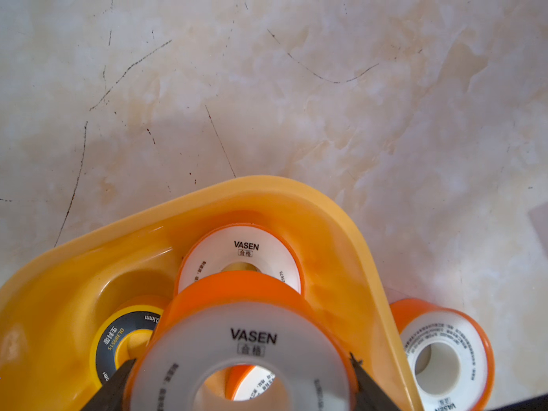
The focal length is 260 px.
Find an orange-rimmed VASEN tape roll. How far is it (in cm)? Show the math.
Location: (237, 318)
Endpoints: (131, 371), (353, 371)
Apparent span = 353 - 131 = 222 px
Physical span: about 6.1 cm
Depth = focal length * physical span / apparent span = 260 * 6.1 / 222 = 7.1 cm
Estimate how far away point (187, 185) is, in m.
0.162
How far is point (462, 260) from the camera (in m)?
0.179
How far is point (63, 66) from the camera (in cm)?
15.5
